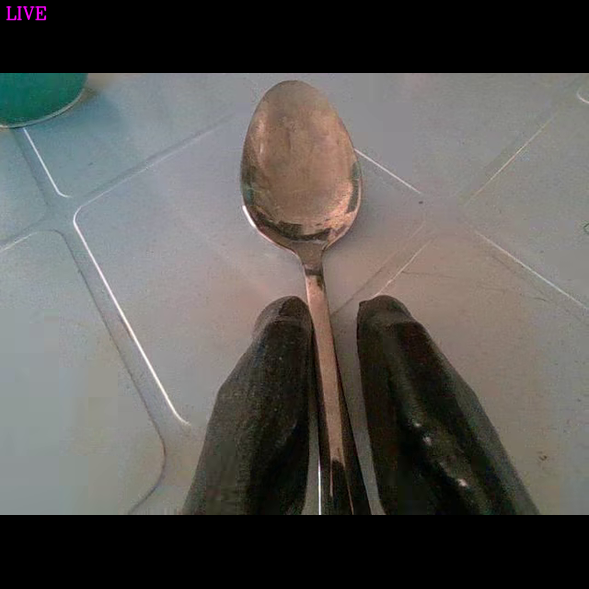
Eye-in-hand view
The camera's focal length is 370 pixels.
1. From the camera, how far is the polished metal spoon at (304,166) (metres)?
0.123
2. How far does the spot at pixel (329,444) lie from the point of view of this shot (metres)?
0.081
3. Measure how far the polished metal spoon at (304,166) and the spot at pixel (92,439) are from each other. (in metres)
0.100
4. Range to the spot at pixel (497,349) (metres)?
0.104
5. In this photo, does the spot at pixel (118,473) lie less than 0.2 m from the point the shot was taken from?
yes
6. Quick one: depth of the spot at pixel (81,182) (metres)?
0.153
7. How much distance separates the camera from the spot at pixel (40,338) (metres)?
0.111
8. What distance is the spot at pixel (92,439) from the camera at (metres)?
0.094
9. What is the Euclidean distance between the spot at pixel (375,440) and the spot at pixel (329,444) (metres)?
0.012
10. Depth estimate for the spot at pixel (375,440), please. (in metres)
0.073
